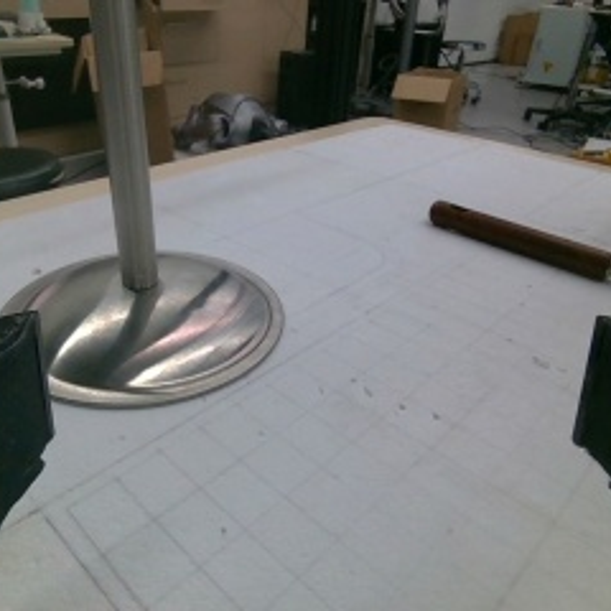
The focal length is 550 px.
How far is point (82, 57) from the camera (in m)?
2.206
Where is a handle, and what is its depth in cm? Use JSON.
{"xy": [561, 253], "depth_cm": 35.8}
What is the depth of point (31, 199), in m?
0.447
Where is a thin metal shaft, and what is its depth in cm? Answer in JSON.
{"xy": [128, 220], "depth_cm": 26.7}
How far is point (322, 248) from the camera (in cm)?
38.1
